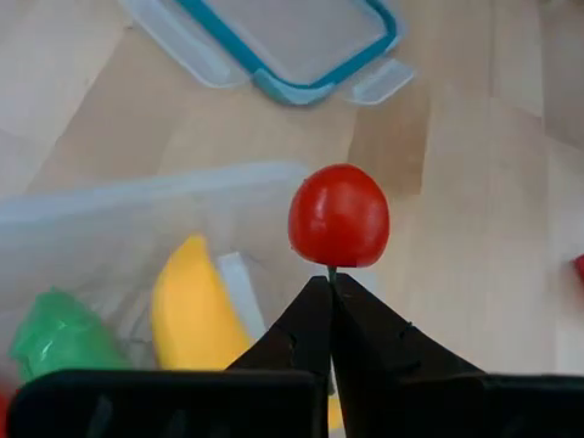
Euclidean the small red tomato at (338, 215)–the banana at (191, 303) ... 7.7 cm.
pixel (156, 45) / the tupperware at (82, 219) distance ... 11.1 cm.
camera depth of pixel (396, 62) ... 27.2 cm.
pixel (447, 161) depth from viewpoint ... 25.1 cm.
